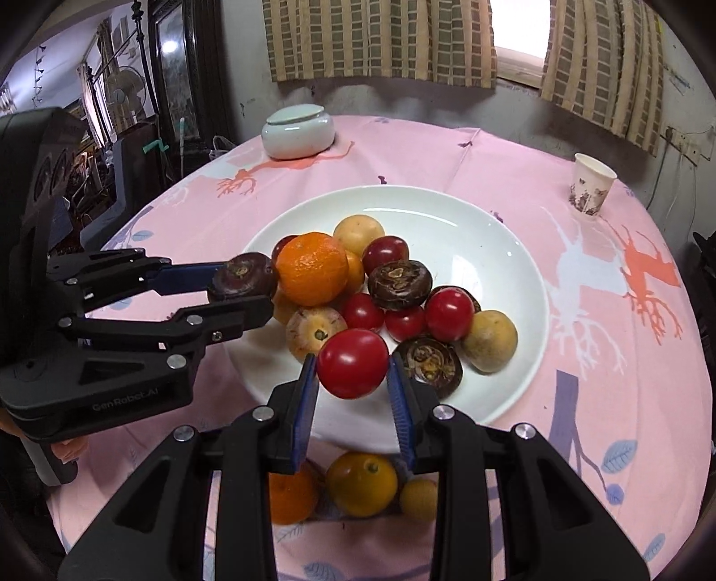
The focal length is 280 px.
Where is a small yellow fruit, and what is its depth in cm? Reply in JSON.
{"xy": [419, 498], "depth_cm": 11.3}
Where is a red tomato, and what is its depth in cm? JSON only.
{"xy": [352, 362], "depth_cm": 10.6}
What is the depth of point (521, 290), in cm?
19.6
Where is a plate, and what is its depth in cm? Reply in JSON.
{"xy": [492, 250], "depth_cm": 23.0}
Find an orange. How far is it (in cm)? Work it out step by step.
Location: (312, 267)
Edge pixels: (284, 295), (339, 243)
Size in the image = sqrt((339 - 284)^2 + (295 - 243)^2) = 76 px
True size ≈ 4.7 cm
Depth = focal length * true size / size in the image = 280 * 4.7 / 76 = 17.3 cm
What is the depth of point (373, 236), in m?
0.232
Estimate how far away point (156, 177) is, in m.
1.369
